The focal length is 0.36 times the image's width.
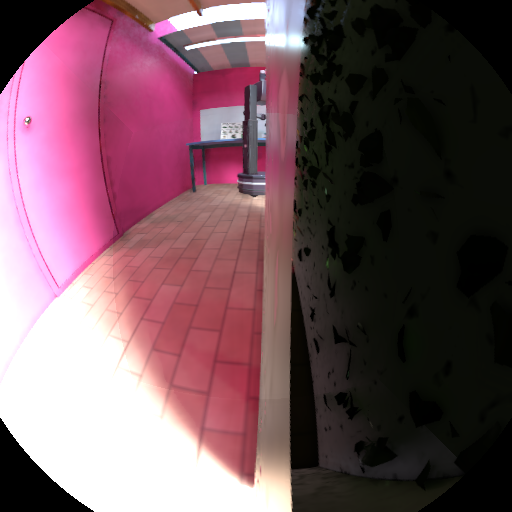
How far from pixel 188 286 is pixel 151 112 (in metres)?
1.912

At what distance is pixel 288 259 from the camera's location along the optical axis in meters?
0.022

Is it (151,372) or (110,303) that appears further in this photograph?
(110,303)

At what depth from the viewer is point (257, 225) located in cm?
132.5

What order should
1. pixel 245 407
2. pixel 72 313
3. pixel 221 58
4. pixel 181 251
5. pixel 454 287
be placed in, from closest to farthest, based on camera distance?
1. pixel 454 287
2. pixel 245 407
3. pixel 72 313
4. pixel 181 251
5. pixel 221 58

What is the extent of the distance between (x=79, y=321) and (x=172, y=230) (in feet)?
3.039

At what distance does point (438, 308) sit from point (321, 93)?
1.784ft

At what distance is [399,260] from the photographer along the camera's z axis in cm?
15.9

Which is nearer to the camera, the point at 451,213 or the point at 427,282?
the point at 451,213

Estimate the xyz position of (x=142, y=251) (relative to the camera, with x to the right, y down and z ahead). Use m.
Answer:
(-0.731, -0.029, 1.019)

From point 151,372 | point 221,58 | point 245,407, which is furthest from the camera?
point 221,58

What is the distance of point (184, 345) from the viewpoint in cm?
51.5

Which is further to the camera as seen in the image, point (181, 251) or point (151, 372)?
point (181, 251)

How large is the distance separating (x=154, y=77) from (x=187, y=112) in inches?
40.69

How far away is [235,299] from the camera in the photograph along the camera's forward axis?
27.71 inches

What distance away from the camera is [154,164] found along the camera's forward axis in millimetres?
1602

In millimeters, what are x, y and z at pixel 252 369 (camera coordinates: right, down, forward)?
(-10, 328, 458)

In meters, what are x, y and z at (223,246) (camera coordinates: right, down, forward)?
(-0.191, -0.056, 1.062)

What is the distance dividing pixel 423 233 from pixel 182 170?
110.07 inches

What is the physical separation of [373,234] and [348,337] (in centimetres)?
16.9

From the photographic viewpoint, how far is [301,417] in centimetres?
32.6

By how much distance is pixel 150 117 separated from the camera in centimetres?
129.5

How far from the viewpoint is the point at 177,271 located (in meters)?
0.852
